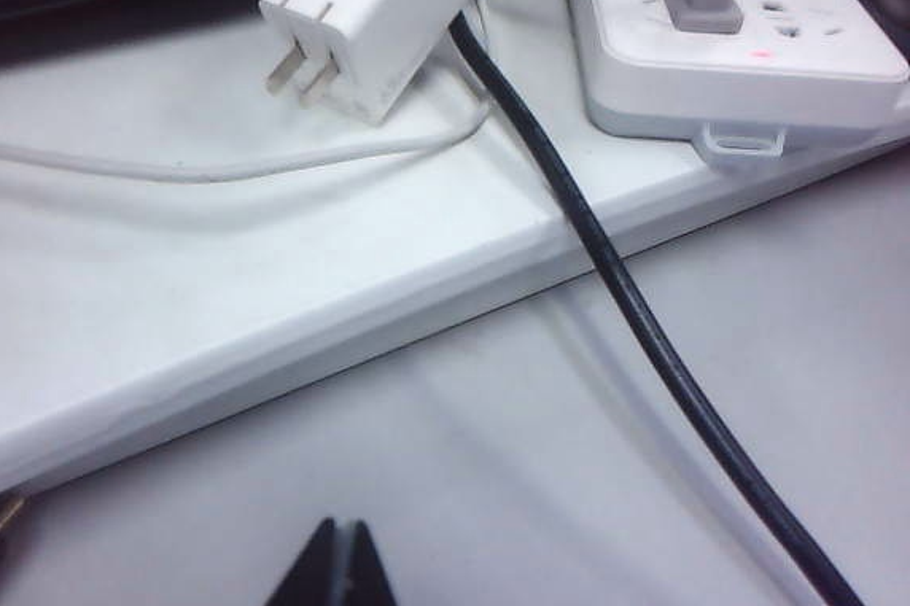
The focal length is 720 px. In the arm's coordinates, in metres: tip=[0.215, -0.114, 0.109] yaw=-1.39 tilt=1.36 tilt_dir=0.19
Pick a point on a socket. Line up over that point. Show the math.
Socket: pixel (735, 32)
Where the gripper would land: below the image
Error right in the image: about 0.103 m
Error up in the image: about 0.164 m
Image right, in the arm's axes = (cos(yaw), sin(yaw)) = (cos(-1.39), sin(-1.39)) = (0.180, -0.984)
Image up, in the arm's axes = (-sin(yaw), cos(yaw)) = (0.984, 0.180)
Move = error right * image right + error up * image up = 0.103 * (0.180, -0.984) + 0.164 * (0.984, 0.180) = (0.180, -0.072) m
New position = tip + move = (0.215, -0.114) + (0.180, -0.072) = (0.395, -0.186) m
Length of the move = sqrt(0.180^2 + (-0.072)^2) = 0.194 m
Lined up to begin with (within 0.02 m)? 0.194 >= 0.02, so no
